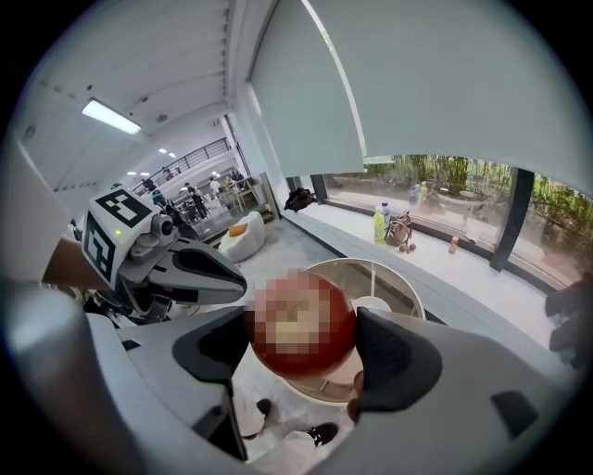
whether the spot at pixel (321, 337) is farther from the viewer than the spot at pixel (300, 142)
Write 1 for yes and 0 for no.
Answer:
0
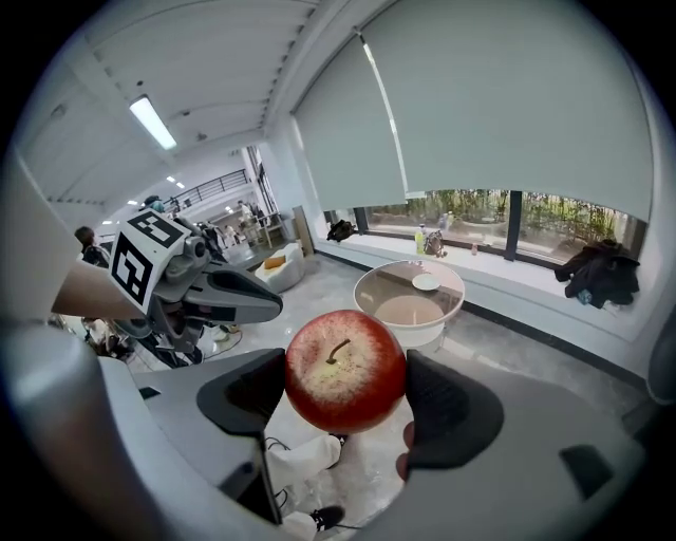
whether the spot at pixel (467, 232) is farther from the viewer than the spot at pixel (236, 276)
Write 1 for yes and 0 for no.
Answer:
1
